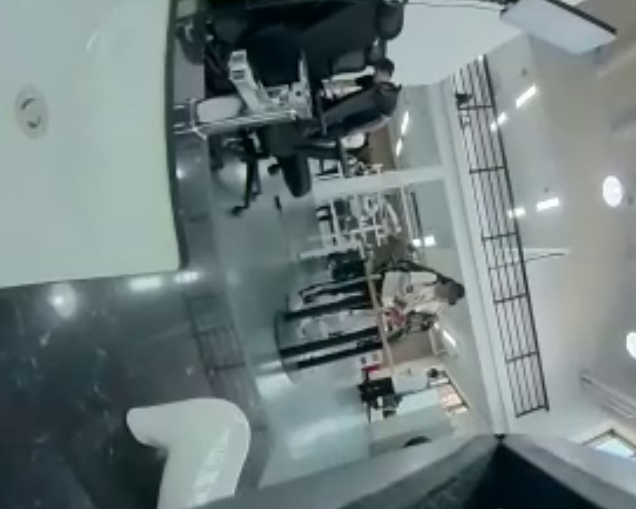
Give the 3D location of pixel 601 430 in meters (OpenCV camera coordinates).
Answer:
(4.698, 3.324, 4.491)

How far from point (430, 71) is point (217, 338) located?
465.6 centimetres

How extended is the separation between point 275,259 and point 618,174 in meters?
6.525

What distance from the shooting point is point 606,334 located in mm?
5406

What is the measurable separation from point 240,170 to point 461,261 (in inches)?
181.91

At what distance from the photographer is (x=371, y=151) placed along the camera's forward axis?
7.756m

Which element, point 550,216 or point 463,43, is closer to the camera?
point 463,43

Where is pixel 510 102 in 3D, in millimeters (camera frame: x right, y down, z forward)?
(3486, -3101, 5915)

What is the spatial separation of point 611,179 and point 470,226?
2666mm

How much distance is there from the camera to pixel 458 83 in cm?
632.2

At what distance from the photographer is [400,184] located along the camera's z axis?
623.2 centimetres

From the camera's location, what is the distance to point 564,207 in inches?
219.28

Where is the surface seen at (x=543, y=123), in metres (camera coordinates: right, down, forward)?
(4.034, -2.633, 5.563)

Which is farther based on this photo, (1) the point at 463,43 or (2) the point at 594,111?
(2) the point at 594,111

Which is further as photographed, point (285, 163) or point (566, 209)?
point (566, 209)

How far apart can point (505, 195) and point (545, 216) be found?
927 millimetres

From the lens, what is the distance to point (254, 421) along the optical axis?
553 mm

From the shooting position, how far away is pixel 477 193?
6186 mm

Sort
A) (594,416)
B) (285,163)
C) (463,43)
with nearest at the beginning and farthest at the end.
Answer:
(285,163), (463,43), (594,416)

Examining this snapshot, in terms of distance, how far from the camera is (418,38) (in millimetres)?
3178

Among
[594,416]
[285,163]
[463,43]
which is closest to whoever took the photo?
[285,163]

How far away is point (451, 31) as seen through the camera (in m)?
3.037

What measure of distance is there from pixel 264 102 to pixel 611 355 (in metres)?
7.911
